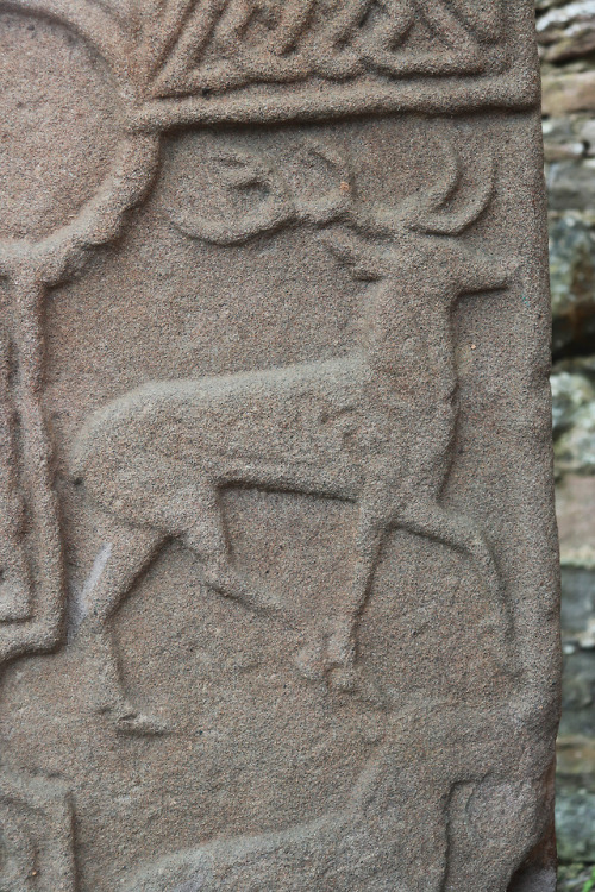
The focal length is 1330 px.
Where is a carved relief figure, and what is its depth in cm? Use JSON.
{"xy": [301, 419], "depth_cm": 76.5}
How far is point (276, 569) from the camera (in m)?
0.779
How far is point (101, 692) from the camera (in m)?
0.772
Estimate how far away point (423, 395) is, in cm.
77.2
